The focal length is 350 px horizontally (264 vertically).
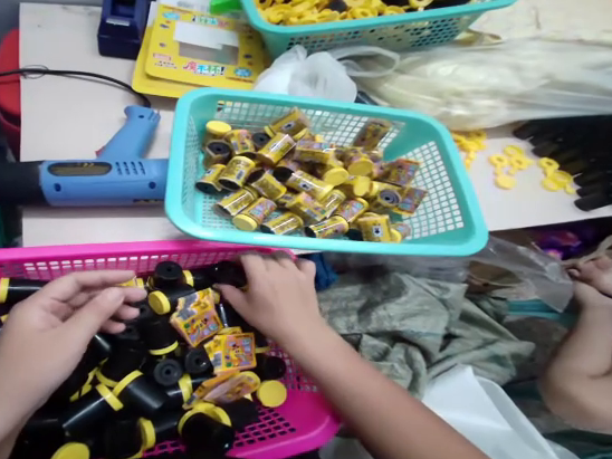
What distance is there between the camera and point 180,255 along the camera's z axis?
14.18 inches

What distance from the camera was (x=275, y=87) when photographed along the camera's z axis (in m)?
0.476

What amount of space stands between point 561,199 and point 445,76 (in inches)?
12.87

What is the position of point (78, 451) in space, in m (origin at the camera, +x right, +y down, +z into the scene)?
(-0.180, 0.237, 0.241)

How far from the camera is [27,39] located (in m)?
0.439

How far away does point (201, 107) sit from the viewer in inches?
16.21

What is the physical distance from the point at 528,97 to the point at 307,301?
566 mm

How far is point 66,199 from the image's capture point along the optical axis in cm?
32.2

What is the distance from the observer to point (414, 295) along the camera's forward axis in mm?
669

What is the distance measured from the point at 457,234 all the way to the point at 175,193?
1.045 ft

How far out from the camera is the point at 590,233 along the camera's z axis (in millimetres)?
893

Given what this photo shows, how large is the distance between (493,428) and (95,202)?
664mm

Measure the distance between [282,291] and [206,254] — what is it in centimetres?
10.1

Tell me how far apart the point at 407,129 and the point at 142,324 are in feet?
1.562

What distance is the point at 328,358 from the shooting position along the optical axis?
32.5 cm

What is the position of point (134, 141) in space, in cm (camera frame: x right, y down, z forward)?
(-21.1, -14.4, 39.5)

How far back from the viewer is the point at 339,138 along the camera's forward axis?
1.736 feet

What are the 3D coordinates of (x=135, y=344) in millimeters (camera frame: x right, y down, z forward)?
(-173, 157, 325)
